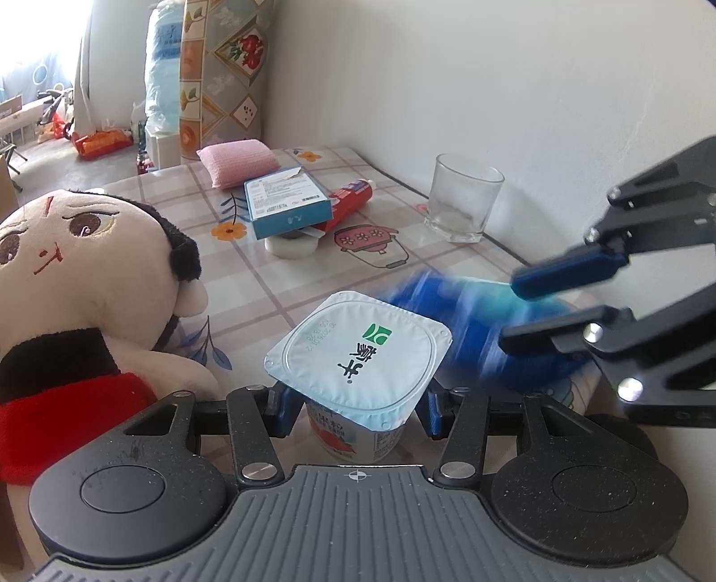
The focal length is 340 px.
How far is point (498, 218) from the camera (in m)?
0.37
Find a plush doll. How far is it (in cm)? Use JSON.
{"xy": [81, 278], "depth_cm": 10.1}
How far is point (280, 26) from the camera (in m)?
0.56
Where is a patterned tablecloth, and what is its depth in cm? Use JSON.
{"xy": [278, 287], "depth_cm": 25.1}
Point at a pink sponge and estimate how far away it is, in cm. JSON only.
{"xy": [240, 161], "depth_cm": 35.3}
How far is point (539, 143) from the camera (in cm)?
29.8
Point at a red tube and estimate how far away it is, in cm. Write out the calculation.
Location: (354, 199)
Endpoints: (333, 192), (351, 215)
Apparent span = sqrt((351 - 333)**2 + (215 - 192)**2) = 29 px
Actual span ~ 3.0 cm
Depth = focal length * actual span / apparent span = 340 * 3.0 / 29 = 35.2 cm
